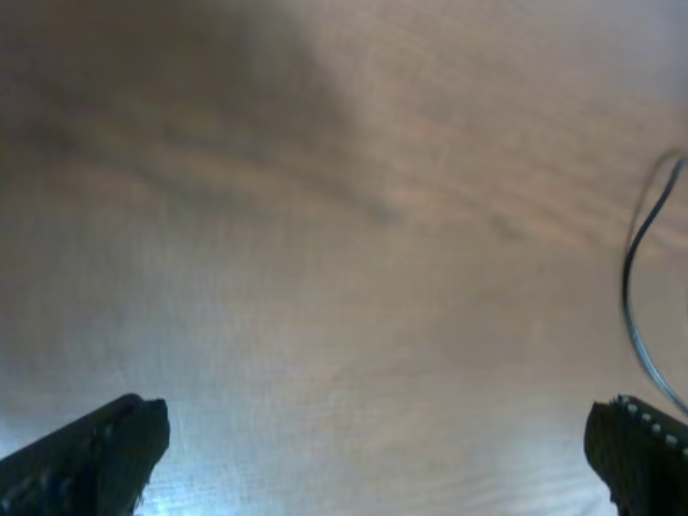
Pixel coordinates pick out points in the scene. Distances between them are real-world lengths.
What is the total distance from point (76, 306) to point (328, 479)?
13.0cm

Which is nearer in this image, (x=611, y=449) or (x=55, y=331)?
(x=611, y=449)

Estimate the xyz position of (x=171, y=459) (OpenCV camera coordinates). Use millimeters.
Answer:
(-66, 77, 183)

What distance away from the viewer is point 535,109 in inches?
11.09

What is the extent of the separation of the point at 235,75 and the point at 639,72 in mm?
318

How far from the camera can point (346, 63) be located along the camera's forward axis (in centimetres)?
21.8

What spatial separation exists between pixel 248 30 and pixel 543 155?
0.627 ft

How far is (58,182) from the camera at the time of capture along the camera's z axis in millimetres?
165

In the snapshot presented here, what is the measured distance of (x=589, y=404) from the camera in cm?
31.2

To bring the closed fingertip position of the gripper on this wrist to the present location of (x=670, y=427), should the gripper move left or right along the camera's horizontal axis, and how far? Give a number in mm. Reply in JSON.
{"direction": "right", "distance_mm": 48}

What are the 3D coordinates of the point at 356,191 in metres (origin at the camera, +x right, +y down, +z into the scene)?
(0.006, -0.031, 0.220)

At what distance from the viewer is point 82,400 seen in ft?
0.554

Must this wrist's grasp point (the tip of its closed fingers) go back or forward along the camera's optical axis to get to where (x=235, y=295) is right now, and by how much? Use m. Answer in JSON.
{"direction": "forward", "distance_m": 0.099}

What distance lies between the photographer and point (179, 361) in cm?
18.4

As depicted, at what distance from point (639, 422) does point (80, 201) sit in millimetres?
177

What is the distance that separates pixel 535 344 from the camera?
0.931ft

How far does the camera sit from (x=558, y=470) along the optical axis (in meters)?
0.296

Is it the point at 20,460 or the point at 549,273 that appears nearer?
the point at 20,460

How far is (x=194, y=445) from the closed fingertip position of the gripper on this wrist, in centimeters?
11.9

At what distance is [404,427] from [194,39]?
200 mm

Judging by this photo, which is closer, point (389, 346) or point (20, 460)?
point (20, 460)

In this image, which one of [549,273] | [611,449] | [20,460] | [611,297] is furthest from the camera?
[611,297]

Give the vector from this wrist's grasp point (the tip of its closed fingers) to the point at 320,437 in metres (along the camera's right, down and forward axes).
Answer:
(-0.017, 0.048, 0.118)

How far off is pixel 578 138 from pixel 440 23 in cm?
13.0

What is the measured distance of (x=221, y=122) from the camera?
190 millimetres

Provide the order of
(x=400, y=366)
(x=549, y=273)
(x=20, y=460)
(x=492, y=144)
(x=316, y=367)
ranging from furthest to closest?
1. (x=549, y=273)
2. (x=492, y=144)
3. (x=400, y=366)
4. (x=316, y=367)
5. (x=20, y=460)

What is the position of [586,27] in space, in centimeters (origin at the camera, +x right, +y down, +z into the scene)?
(16.8, -16.0, 30.8)
